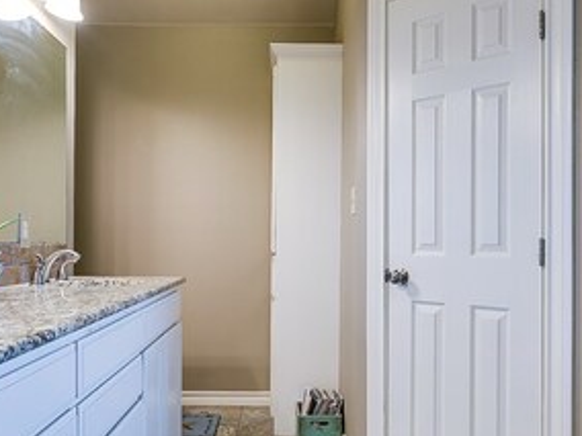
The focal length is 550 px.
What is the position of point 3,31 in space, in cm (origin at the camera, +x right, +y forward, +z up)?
(-101, 194, 65)

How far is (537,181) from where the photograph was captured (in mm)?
1764

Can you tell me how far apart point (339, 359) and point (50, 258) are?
1.45 meters

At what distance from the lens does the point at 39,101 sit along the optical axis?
2.24 m

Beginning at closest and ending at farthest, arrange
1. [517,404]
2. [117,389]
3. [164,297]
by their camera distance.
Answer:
[117,389]
[517,404]
[164,297]

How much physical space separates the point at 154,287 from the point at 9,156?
72cm

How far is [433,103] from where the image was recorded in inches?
79.5

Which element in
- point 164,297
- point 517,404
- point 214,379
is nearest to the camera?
point 517,404

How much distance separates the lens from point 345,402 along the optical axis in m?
2.54

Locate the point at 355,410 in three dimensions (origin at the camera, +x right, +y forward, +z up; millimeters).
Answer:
(268, 2307, -812)

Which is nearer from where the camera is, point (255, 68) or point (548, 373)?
point (548, 373)

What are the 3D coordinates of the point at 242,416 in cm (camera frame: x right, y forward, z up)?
(-28, 315, -115)

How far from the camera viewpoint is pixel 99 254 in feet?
11.1

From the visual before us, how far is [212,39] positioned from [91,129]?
3.05 feet

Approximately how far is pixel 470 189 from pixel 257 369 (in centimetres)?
200

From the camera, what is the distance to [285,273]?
2.79 m

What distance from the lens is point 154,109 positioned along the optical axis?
136 inches

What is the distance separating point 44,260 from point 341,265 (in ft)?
4.46

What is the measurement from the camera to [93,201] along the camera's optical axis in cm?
339

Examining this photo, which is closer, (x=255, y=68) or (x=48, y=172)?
(x=48, y=172)

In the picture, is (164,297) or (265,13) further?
(265,13)

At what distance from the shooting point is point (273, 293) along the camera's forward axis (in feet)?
9.15

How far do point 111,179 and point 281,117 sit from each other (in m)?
1.24
